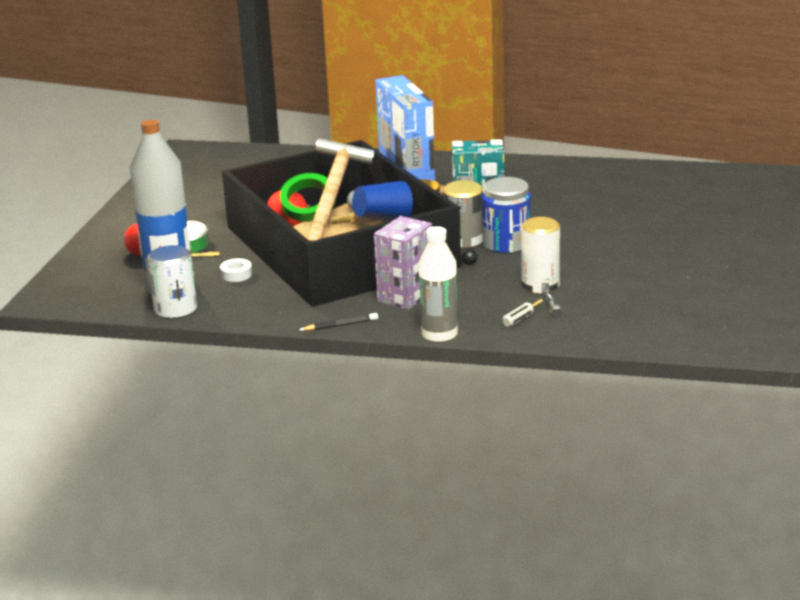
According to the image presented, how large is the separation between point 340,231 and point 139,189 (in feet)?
1.255

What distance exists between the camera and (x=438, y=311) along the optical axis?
2.387m

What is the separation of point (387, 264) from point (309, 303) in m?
0.158

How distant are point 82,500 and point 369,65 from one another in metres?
1.741

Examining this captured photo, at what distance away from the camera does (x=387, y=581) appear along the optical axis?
10.731 ft

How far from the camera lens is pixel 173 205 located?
99.79 inches

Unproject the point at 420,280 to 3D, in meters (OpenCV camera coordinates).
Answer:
(0.034, -0.032, 2.383)

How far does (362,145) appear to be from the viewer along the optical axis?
2.898 metres

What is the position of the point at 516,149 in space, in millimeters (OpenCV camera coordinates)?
(447, -577, 5593)

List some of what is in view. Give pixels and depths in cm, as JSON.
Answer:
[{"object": "can", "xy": [468, 210], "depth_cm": 268.9}, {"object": "jar", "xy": [504, 214], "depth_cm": 265.8}]

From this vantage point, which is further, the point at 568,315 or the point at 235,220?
the point at 235,220

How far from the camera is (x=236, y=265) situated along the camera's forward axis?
8.778 ft

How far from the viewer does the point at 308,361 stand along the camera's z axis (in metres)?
4.182

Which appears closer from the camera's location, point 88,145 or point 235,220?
point 235,220

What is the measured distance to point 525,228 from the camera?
250.7cm

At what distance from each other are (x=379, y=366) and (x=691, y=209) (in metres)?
1.484

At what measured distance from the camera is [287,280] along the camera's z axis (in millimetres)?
2618

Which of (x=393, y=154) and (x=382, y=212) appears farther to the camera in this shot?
(x=393, y=154)
